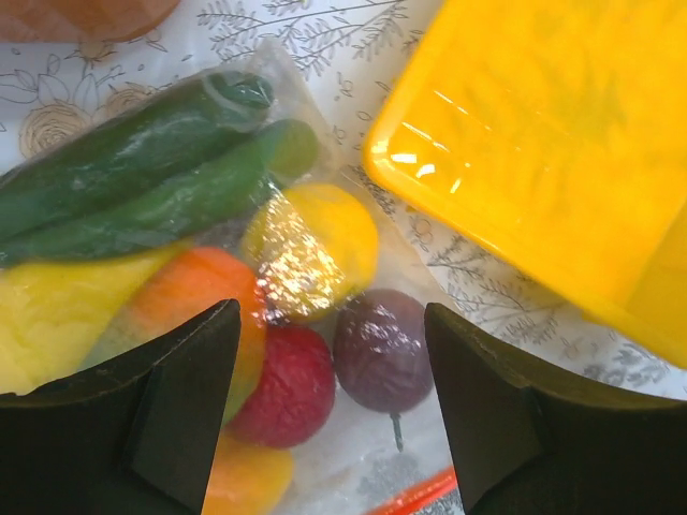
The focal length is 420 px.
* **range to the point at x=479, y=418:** 9.4 cm.
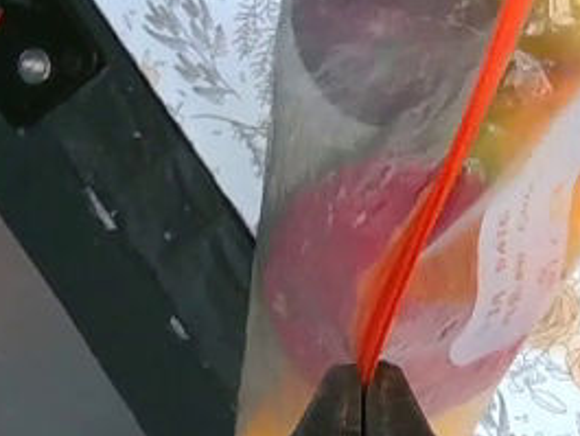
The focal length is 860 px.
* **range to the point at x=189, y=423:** 50.3 cm.
